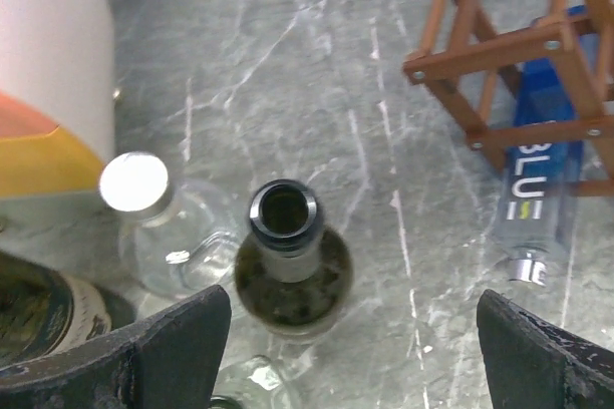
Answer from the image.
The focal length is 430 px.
(1) If you covered the left half of this photo with your hand, would most of the wine bottle seen at (26, 311) still be visible?
Solution: No.
(2) To keep clear of the wine bottle seen at (26, 311), which way should the gripper head, right or left, from the camera's view?
Solution: Right.
